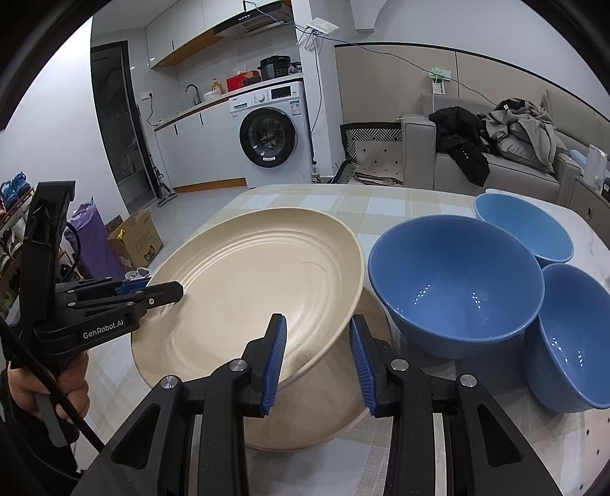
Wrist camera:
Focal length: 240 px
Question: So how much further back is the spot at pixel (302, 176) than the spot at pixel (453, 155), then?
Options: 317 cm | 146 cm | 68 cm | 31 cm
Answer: 68 cm

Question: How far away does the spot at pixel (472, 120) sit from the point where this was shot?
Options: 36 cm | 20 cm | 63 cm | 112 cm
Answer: 112 cm

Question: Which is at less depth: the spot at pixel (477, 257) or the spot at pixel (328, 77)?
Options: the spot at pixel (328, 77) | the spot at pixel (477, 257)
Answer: the spot at pixel (477, 257)

